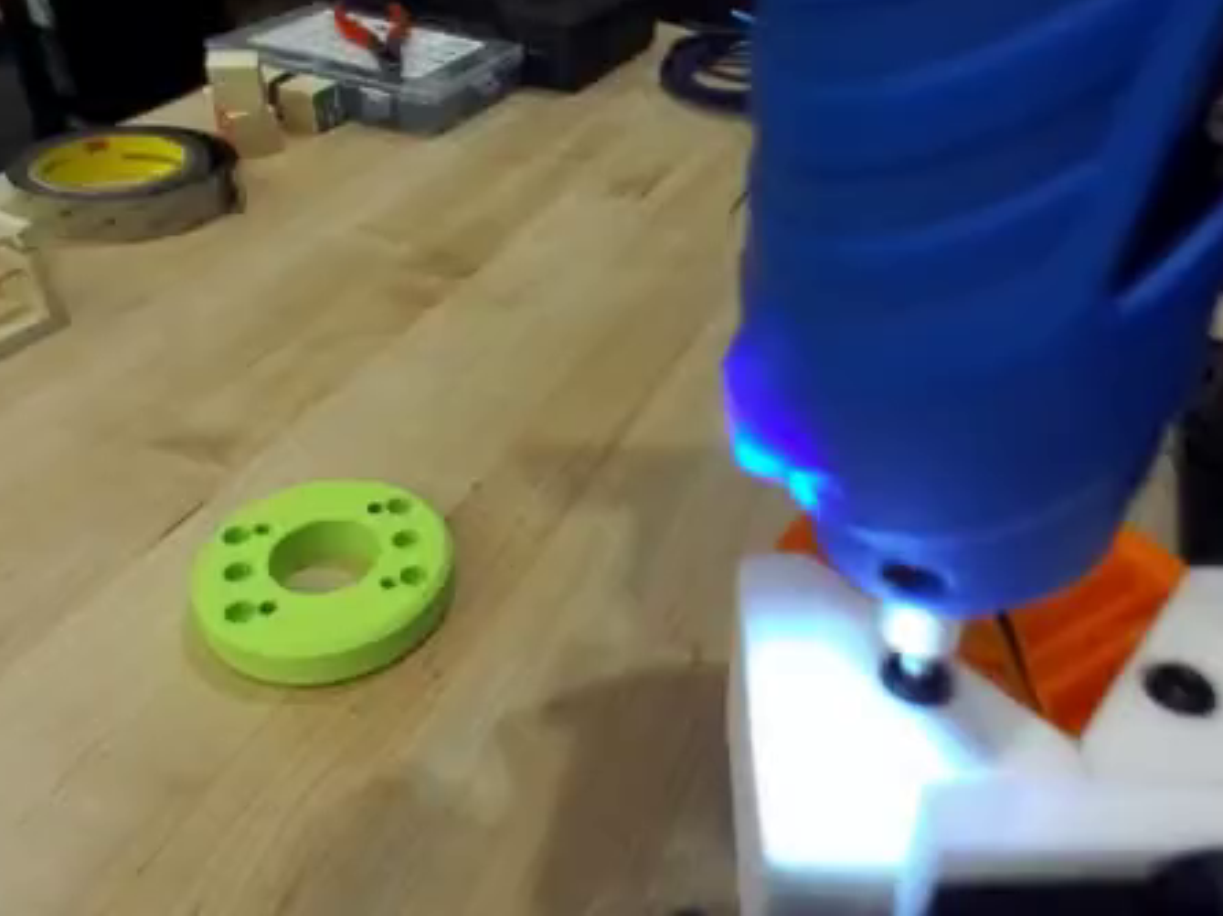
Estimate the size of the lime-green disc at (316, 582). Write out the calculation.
Real size ≈ 8.6 cm
Edge pixels: (193, 582), (448, 582)
Size in the image = 448 - 193 = 255 px
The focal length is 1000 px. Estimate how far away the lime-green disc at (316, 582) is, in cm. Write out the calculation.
Depth = focal length · real size / size in the image = 1000 · 8.6 / 255 = 33.7 cm
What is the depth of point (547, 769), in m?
0.319
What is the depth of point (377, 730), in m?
0.325
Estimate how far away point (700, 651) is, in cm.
36.2
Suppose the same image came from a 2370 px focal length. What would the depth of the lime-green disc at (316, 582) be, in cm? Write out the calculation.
Depth = focal length · real size / size in the image = 2370 · 8.6 / 255 = 79.9 cm
